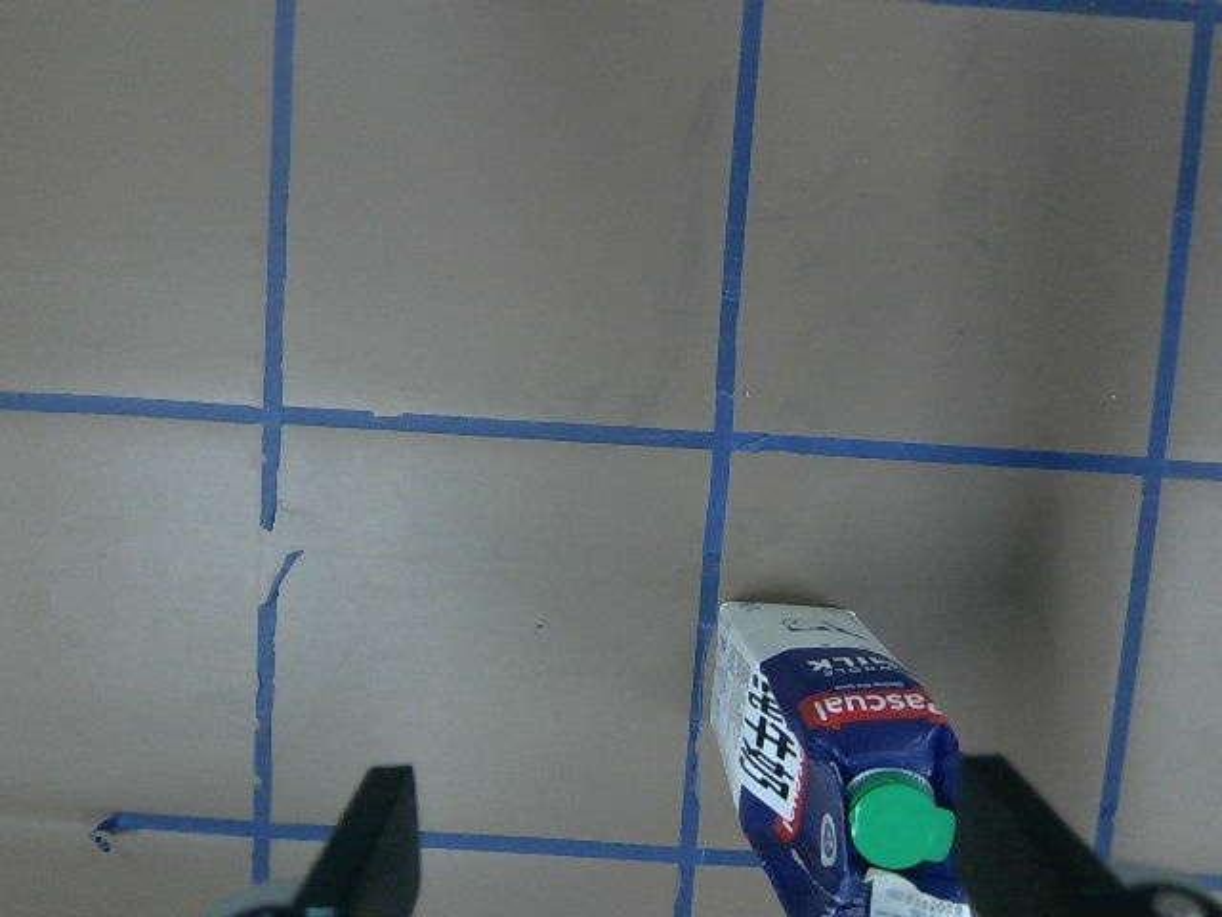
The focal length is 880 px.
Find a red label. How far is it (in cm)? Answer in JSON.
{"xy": [825, 711], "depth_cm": 32.6}
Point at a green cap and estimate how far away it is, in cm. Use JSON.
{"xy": [898, 826], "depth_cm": 30.4}
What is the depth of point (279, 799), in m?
0.503
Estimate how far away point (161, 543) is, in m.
0.487
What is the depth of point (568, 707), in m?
0.498
